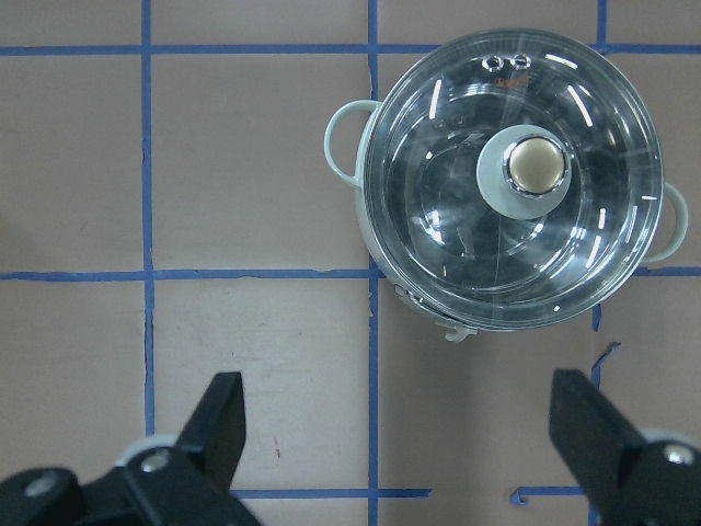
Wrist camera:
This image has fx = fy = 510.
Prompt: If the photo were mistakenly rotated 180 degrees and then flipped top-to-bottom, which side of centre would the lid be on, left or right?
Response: left

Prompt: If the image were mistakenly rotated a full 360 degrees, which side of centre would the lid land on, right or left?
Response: right

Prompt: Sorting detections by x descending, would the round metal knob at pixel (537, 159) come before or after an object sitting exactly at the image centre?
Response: before

